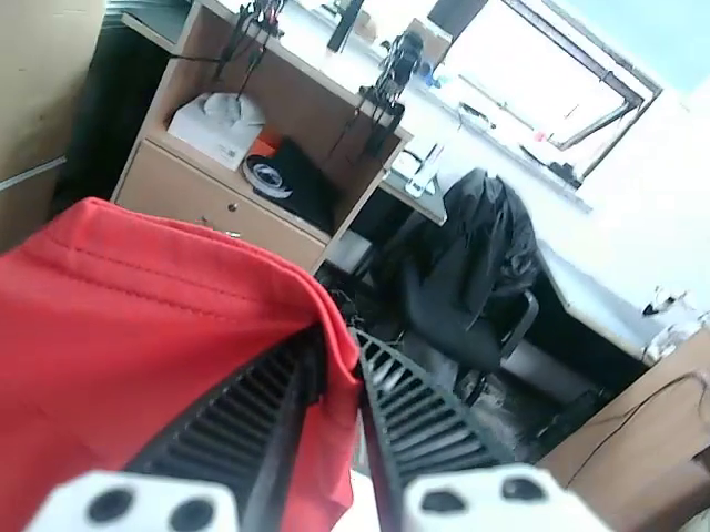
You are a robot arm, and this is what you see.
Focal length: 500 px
For the point at (526,144) and the point at (89,287), which is farther from the camera?
The point at (526,144)
If I'm looking through this camera, how far away is the red shirt @ (122,334)? No need to be exact. Write numbers in words.
Fourteen centimetres
From the camera, how far is the point at (4,415)? No need to be exact. Write numbers in words.
Fifteen centimetres
How far is the point at (523,420) from me, looking through this camera? No need to be exact. Write numbers in words.
Two hundred twenty-four centimetres
the camera and the point at (527,273) more than 270 centimetres apart?
Nope
What depth does the camera see the point at (340,200) at? No need to be exact. Write numbers in words.
One hundred fifty-five centimetres
What is the distance between the camera and the point at (497,349)? No need to be exact. Write numbers in words.
One hundred eighty-one centimetres
